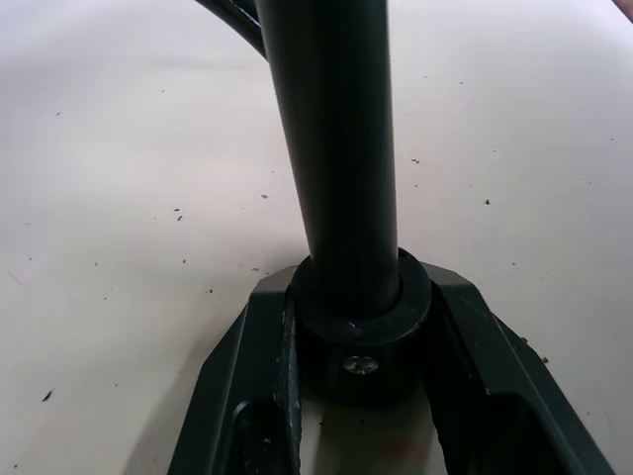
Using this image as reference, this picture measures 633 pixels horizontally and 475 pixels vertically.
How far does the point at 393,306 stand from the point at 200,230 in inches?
2.88

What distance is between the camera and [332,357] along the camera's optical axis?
7.1cm

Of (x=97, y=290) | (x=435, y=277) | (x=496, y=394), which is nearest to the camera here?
(x=496, y=394)

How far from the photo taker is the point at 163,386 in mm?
90

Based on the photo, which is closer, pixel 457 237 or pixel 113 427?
pixel 113 427

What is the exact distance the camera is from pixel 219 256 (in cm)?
11.6

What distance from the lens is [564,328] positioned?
3.80 inches

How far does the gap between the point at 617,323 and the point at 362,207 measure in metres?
0.08

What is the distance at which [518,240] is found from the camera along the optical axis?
118 millimetres

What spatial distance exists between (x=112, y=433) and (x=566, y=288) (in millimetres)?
117

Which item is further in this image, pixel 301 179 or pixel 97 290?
pixel 97 290

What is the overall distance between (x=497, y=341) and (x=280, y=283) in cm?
4.0

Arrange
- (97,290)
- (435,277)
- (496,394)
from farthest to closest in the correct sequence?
(97,290) > (435,277) > (496,394)

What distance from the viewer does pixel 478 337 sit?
63 millimetres

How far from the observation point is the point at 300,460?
0.248ft

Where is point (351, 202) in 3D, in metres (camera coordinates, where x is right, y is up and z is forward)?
(0.005, 0.005, 0.060)

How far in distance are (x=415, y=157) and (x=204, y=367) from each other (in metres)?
0.11

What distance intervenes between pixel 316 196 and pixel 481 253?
73 millimetres

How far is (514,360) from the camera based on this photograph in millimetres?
61

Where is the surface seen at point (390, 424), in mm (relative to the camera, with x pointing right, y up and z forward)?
(16, -41, 84)

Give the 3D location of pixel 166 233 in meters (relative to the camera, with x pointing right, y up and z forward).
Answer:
(-0.047, 0.000, 0.123)

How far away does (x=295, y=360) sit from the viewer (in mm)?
72

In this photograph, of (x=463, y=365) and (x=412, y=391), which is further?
(x=412, y=391)
